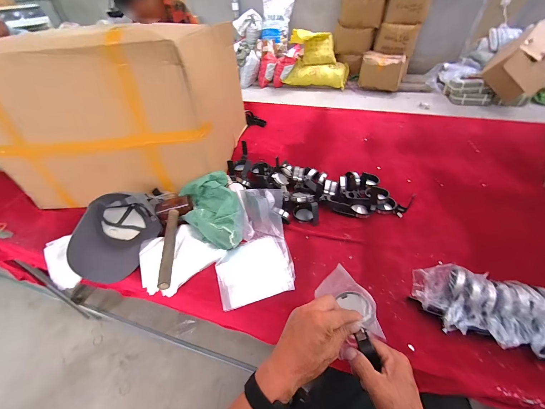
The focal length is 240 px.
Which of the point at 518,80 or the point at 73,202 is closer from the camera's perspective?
the point at 73,202

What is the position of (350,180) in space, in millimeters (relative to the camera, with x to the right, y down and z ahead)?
(257, -79, 786)

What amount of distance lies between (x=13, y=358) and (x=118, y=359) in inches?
24.86

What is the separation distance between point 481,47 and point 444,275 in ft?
7.24

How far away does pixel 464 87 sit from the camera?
72.76 inches

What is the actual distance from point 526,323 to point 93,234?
3.125 feet

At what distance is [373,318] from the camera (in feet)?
1.33

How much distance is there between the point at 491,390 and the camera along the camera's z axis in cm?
41.3

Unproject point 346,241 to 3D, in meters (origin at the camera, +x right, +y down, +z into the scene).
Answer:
(0.203, 0.102, 0.659)

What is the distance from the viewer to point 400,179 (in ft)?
2.73

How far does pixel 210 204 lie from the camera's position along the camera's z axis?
2.257ft

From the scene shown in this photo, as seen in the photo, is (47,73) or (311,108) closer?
(47,73)

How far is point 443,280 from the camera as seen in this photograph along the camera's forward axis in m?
0.54

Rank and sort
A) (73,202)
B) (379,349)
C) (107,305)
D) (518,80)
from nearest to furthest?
(379,349)
(73,202)
(107,305)
(518,80)

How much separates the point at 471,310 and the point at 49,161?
3.535 feet

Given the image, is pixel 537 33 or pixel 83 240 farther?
pixel 537 33

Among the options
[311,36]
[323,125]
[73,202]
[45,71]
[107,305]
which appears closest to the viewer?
[45,71]

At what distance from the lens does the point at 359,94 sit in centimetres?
244.7

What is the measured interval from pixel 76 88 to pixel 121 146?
159 mm

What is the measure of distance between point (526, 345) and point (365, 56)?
104.40 inches

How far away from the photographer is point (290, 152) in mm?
997

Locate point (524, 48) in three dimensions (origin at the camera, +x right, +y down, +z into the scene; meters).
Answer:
(1.524, -0.941, 1.446)

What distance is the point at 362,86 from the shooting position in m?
2.49
